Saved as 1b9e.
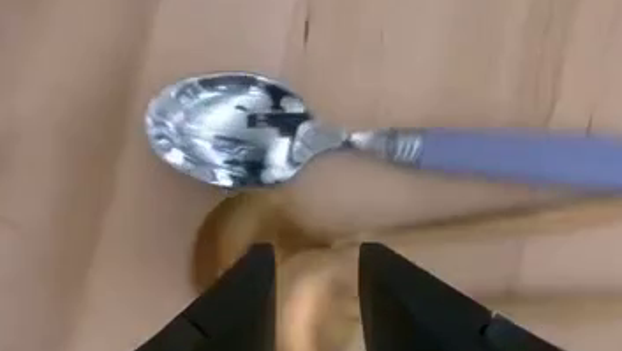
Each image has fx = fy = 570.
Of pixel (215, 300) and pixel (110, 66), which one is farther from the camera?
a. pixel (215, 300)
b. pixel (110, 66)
b
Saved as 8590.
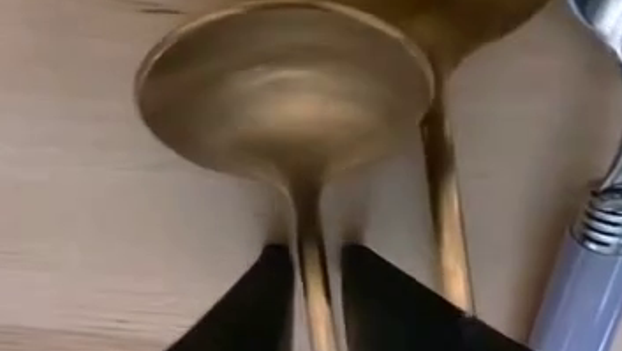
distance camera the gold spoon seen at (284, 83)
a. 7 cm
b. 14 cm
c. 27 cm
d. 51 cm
a
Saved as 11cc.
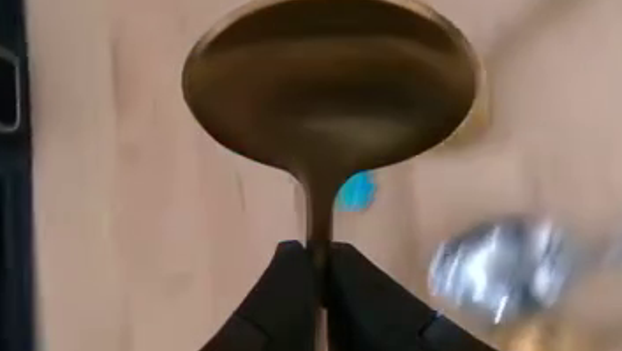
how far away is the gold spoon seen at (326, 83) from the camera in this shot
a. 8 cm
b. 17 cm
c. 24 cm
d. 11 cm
d
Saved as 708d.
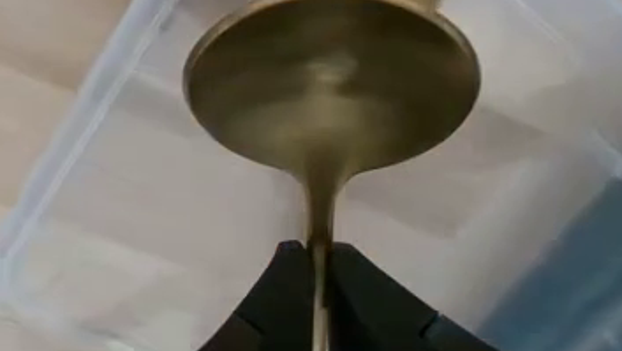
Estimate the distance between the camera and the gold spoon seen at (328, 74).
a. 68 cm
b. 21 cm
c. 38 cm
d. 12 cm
d
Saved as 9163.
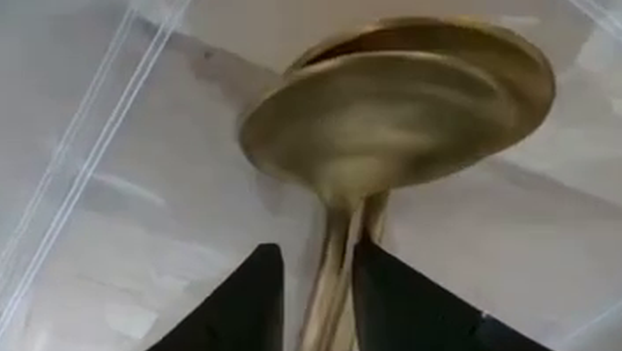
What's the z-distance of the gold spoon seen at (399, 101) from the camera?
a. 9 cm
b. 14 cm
a
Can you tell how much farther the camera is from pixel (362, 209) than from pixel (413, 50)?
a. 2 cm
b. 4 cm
a
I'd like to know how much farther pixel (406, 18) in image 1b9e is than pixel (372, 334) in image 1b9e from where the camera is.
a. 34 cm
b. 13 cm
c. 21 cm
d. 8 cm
d
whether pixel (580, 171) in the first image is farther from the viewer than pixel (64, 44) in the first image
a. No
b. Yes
b
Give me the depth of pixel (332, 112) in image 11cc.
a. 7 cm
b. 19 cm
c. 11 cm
c
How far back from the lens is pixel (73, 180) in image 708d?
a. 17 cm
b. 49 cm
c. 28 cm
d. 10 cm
a
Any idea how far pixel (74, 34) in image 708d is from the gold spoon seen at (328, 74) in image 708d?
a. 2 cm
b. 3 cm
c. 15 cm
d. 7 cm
d
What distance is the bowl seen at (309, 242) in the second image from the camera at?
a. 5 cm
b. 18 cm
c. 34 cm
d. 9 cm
d
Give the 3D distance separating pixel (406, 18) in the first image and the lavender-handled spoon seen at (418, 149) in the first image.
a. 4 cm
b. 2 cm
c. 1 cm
a
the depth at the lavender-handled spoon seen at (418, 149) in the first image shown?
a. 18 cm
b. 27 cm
a
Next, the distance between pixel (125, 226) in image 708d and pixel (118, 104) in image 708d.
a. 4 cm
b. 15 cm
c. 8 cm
a
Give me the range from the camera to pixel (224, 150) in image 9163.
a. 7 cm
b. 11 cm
b
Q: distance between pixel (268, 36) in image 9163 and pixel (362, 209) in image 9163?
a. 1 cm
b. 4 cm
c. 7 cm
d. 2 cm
b
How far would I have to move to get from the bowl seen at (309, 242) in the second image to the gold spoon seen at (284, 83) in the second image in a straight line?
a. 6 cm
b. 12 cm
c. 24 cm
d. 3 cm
d
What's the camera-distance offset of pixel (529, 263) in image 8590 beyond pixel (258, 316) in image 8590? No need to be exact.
3 cm
